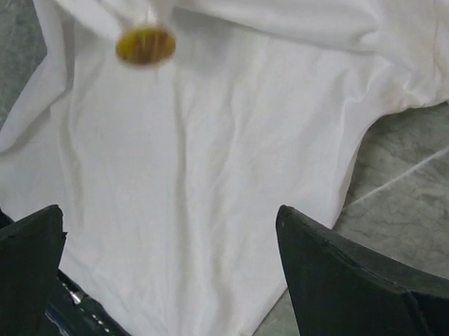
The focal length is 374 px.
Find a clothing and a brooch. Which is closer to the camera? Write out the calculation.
Clothing: pixel (251, 153), depth ≈ 31.3 cm
Brooch: pixel (144, 46), depth ≈ 27.8 cm
Depths: 27.8 < 31.3
Answer: brooch
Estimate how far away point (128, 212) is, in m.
0.401
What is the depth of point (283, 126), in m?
0.293
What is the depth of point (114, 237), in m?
0.418
